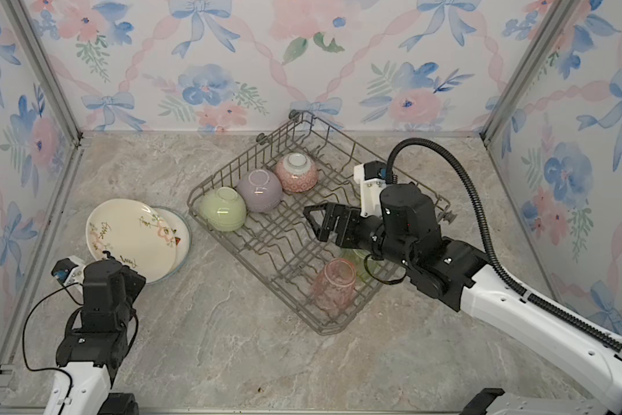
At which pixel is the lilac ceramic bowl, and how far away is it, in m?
(259, 190), 1.046 m
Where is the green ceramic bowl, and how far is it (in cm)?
(223, 208), 98.6 cm
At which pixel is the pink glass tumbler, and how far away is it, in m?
(334, 286), 0.846 m
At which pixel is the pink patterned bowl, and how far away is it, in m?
(297, 171), 1.078 m
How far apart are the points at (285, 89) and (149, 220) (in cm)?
49.7
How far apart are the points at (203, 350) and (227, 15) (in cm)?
73.0
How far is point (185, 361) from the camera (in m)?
0.844
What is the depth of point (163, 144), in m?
1.208
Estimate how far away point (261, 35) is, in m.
1.036
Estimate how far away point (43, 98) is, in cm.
111.3
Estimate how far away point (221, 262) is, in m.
0.975
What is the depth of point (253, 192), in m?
1.048
